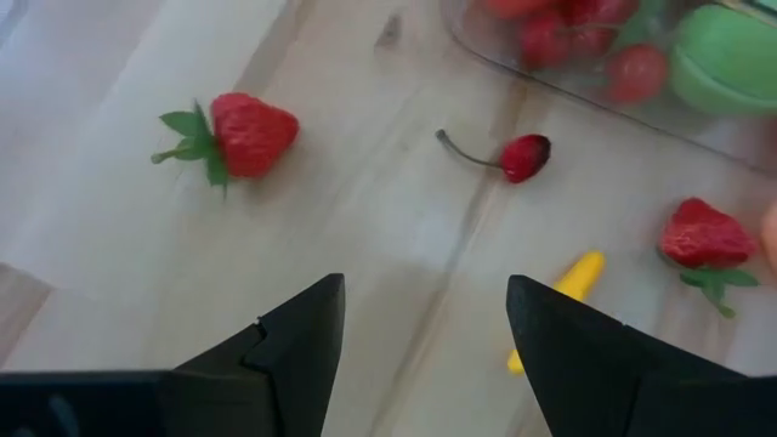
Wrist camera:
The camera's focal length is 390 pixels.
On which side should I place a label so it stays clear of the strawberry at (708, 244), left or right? Left.
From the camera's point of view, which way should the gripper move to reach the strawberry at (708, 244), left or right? Right.
